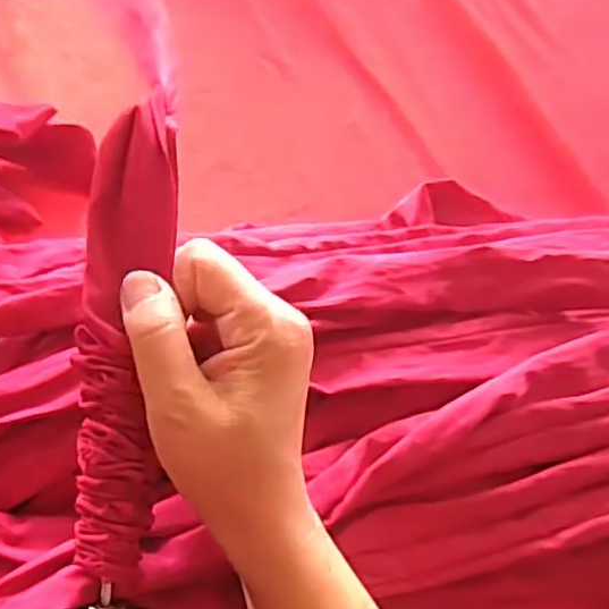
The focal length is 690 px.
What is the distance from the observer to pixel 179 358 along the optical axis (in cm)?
25.6

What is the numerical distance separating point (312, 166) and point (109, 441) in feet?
0.926

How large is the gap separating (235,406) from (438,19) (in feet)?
1.326

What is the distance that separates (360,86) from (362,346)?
0.224m

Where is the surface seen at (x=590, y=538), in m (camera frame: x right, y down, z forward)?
(0.139, 0.120, 0.374)

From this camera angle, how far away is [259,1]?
0.542 metres

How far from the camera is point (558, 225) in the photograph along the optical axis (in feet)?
1.480

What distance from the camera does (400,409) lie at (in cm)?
37.2

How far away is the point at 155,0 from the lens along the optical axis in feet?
1.704

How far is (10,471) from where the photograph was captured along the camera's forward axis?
0.311 metres

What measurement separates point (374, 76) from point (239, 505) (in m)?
0.364

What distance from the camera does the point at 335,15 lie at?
54.9 centimetres

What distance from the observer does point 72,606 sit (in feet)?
0.874

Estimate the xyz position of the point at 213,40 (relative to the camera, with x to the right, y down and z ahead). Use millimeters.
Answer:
(-69, -179, 518)

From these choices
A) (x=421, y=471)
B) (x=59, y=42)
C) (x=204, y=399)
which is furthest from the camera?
(x=59, y=42)

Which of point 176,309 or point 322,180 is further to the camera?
point 322,180

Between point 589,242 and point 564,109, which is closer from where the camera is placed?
point 589,242

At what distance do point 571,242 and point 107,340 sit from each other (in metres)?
0.276

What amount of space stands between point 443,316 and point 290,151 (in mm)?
162

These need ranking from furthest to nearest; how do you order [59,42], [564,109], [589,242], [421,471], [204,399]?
[564,109], [59,42], [589,242], [421,471], [204,399]

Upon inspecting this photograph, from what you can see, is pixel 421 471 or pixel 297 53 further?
pixel 297 53

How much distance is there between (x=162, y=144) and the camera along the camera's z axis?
0.277 metres

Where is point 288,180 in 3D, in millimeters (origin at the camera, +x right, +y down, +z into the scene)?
(-16, -77, 485)
